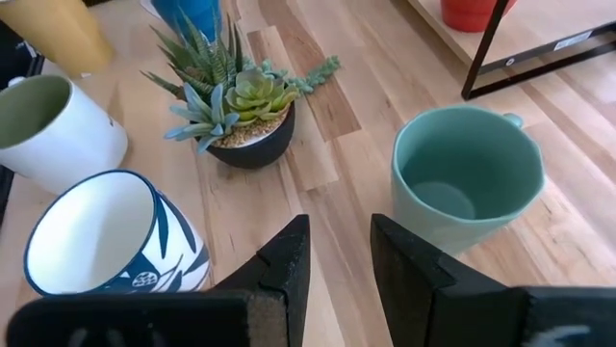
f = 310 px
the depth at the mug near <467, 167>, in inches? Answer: 9.9 in
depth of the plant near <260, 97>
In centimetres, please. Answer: 27.3 cm
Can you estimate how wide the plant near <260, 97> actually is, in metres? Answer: 0.061 m
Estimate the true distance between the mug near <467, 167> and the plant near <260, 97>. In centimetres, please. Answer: 18.2 cm
